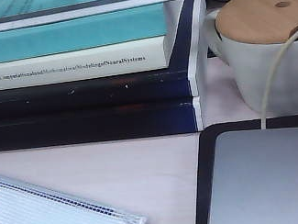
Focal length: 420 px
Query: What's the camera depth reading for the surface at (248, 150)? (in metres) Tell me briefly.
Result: Roughly 0.280 meters.
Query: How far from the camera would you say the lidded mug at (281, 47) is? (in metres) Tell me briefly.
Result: Looks like 0.300 meters.
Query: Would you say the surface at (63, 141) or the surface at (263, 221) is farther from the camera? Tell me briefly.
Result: Looks like the surface at (63, 141).
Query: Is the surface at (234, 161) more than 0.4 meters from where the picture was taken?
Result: no
